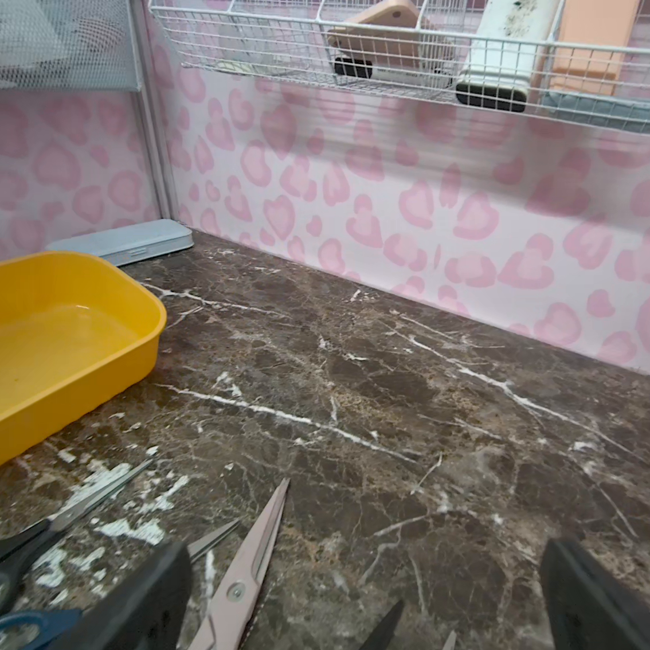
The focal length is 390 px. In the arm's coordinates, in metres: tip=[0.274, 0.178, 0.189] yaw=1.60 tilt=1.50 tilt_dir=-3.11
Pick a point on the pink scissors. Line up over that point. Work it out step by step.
Pink scissors: at (210, 646)
Spot straight below the gripper: below the image
Offset right in the image ≈ -0.079 m
Offset up in the image ≈ 0.053 m
Image right, in the arm's axes = (cos(yaw), sin(yaw)) = (cos(1.60), sin(1.60)) = (-0.029, 1.000)
Image up, in the arm's axes = (-sin(yaw), cos(yaw)) = (-1.000, -0.029)
Move = offset right × image right + offset up × image up = -0.079 × (-0.029, 1.000) + 0.053 × (-1.000, -0.029) = (-0.051, -0.081) m
New position = tip + move = (0.274, 0.178) + (-0.051, -0.081) = (0.223, 0.097) m
Distance to move = √((-0.051)² + (-0.081)²) = 0.096 m
Lined up before moving (within 0.02 m)? 0.096 ≥ 0.02, so no
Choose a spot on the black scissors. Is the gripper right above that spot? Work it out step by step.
Black scissors: at (11, 555)
Spot straight below the gripper: below the image
Offset right in the image ≈ -0.223 m
Offset up in the image ≈ 0.094 m
Image right, in the arm's axes = (cos(yaw), sin(yaw)) = (cos(1.60), sin(1.60)) = (-0.029, 1.000)
Image up, in the arm's axes = (-sin(yaw), cos(yaw)) = (-1.000, -0.029)
Move = offset right × image right + offset up × image up = -0.223 × (-0.029, 1.000) + 0.094 × (-1.000, -0.029) = (-0.088, -0.226) m
New position = tip + move = (0.274, 0.178) + (-0.088, -0.226) = (0.186, -0.048) m
Distance to move = √((-0.088)² + (-0.226)²) = 0.243 m
Lined up (within 0.02 m)? 0.243 ≥ 0.02, so no
